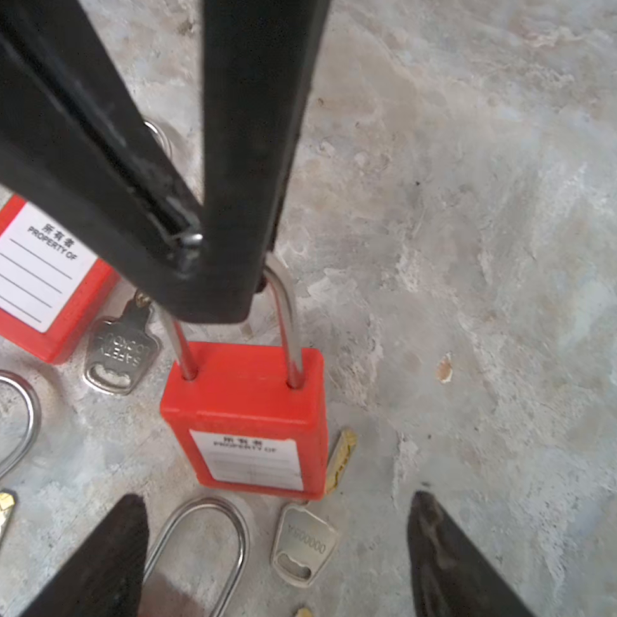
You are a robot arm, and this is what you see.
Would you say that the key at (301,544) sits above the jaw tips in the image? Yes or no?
No.

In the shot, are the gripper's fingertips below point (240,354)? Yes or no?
Yes.

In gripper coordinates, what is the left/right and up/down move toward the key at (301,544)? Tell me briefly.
Shift 0.6 inches right and 2.5 inches down.

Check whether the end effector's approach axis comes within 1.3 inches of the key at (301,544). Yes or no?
No.

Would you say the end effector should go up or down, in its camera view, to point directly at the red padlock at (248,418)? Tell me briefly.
Up in the wrist-cam view.

